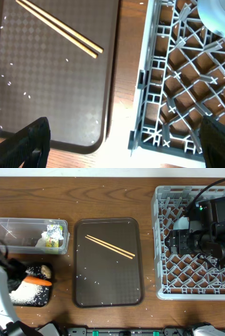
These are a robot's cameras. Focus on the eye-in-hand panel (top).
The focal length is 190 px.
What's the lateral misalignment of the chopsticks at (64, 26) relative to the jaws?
139 mm to the left
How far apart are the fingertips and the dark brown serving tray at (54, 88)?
357 mm
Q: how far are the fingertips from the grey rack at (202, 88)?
300 mm
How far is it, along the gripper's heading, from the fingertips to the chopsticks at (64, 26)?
334 mm
